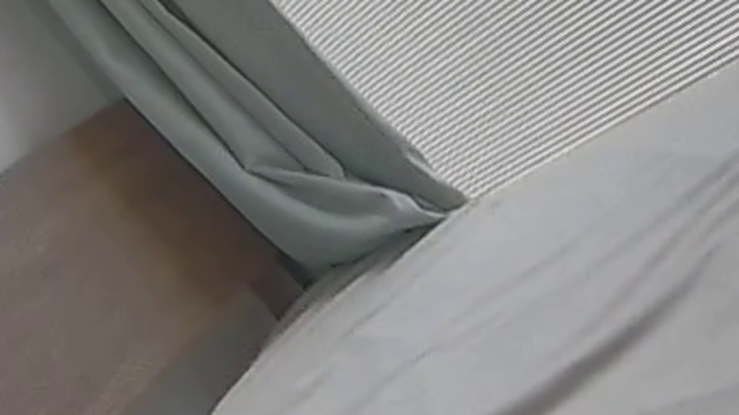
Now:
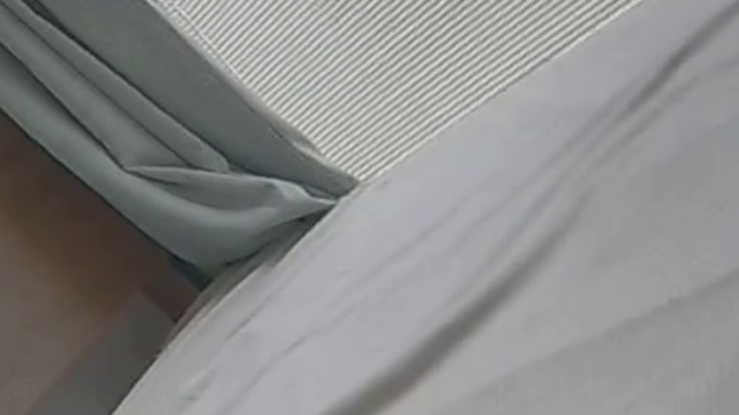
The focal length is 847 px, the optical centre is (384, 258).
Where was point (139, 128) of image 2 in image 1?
[260, 128]
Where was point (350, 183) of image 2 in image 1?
[459, 199]
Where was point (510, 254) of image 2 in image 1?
[634, 295]
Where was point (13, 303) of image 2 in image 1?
[130, 286]
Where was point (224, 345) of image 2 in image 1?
[337, 344]
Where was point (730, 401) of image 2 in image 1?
out of view
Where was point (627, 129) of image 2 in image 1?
out of view
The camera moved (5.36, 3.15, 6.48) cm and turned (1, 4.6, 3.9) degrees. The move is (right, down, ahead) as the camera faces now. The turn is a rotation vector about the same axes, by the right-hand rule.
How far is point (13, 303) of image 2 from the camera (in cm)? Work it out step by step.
Same point in image 1: (130, 286)
Lens distortion: too large to triangulate
Estimated depth ≈ 118.6 cm
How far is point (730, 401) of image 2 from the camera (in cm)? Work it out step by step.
Same point in image 1: out of view, so can't triangulate
Estimated depth ≈ 29.4 cm
